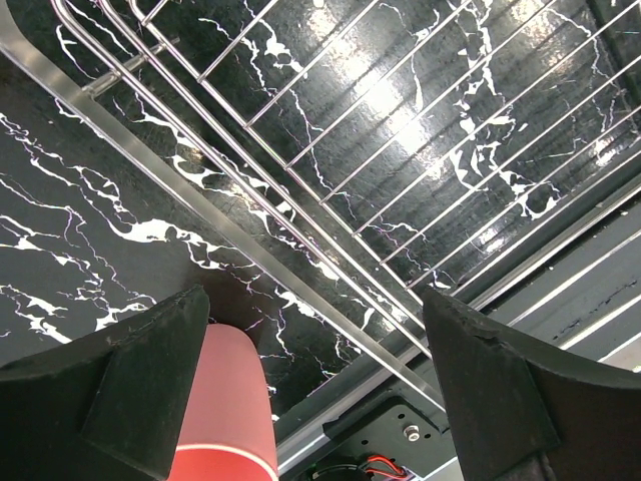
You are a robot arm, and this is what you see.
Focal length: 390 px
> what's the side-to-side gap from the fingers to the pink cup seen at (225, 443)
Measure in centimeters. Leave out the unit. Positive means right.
-4.1
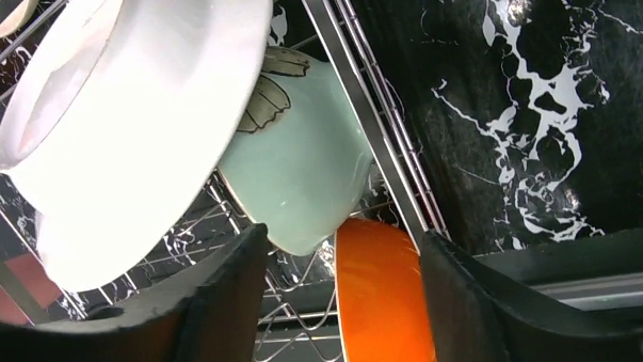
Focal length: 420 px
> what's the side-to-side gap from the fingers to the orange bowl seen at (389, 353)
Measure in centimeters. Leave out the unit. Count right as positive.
2.4
